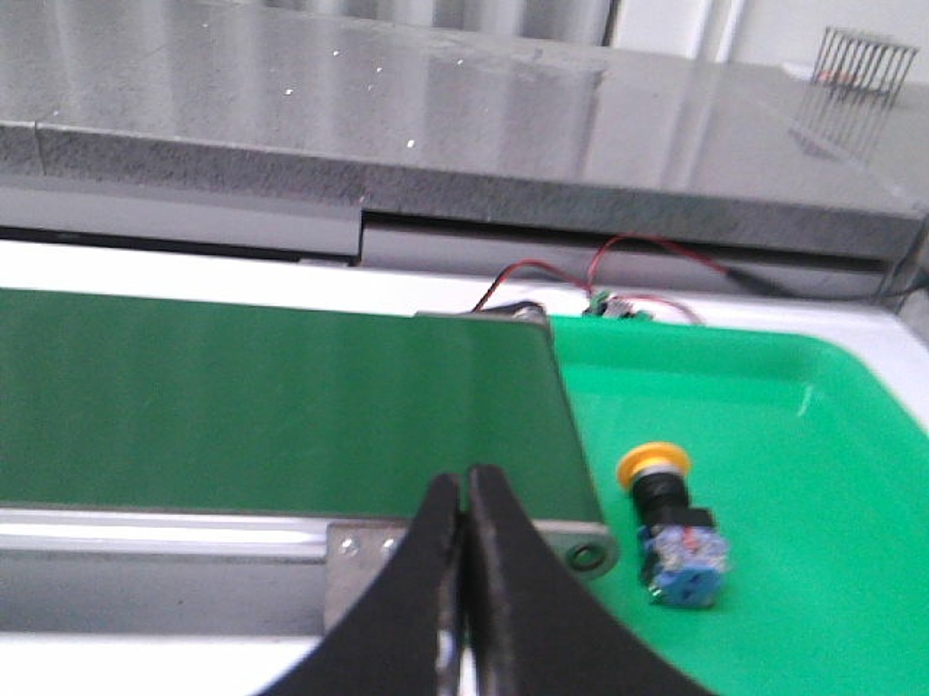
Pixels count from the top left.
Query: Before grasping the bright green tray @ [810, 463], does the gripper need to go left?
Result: nope
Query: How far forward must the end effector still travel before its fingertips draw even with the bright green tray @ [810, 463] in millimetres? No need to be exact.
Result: about 282 mm
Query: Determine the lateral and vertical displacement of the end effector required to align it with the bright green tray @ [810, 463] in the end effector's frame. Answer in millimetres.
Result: right by 206 mm and down by 156 mm
